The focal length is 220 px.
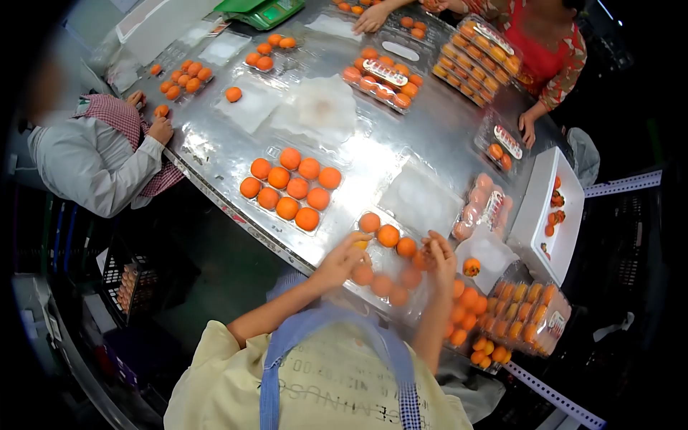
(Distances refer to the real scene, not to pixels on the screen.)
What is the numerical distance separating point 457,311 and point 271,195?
0.55 m

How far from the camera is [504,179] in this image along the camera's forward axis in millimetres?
573

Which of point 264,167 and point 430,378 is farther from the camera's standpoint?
point 264,167

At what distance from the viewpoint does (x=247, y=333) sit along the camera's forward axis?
1.024 ft

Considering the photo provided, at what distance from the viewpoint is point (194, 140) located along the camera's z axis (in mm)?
526

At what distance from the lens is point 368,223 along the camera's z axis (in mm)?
504

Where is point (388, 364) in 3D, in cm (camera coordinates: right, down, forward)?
(6.3, 20.1, 23.9)

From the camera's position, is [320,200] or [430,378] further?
[320,200]

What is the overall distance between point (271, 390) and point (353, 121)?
578mm

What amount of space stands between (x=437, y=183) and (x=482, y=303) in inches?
13.82

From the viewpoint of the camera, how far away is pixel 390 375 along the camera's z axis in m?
0.21

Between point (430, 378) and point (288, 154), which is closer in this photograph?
point (430, 378)

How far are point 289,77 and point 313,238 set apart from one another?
1.538 ft

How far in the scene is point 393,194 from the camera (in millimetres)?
533

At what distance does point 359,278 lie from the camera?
0.49 metres

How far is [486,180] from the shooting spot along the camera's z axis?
511 millimetres

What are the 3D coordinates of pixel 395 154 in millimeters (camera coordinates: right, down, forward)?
(144, -155, 556)

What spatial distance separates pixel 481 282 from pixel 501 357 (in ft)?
0.96

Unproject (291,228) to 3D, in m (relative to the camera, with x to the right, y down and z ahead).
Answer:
(-0.117, 0.035, 0.511)

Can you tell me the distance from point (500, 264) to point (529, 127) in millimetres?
539

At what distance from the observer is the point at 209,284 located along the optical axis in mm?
1206
